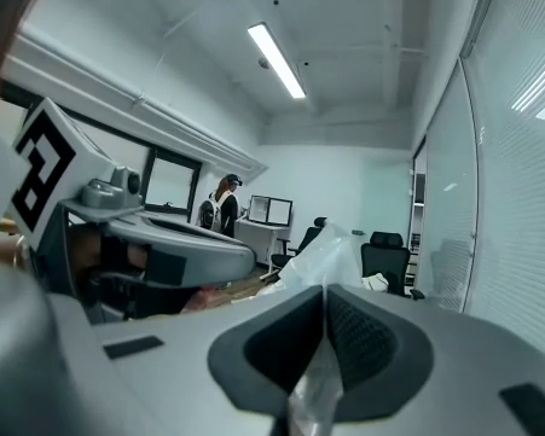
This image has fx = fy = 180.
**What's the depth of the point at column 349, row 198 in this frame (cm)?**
278.8 centimeters.

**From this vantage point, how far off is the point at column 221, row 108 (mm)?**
2973 millimeters.

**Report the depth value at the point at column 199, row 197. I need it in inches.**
130.4 inches.

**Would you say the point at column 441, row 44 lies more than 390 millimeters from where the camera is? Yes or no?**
Yes.

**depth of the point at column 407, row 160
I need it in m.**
2.286 meters.

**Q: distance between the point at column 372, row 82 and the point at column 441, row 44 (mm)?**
1690 millimeters.

